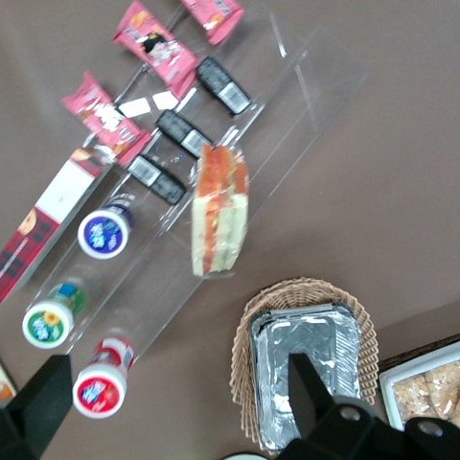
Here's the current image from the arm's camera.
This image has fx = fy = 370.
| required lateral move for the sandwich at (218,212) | Right |
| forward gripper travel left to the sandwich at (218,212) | 0.19 m |
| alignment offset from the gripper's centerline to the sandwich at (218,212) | Right by 0.02 m and up by 0.05 m |
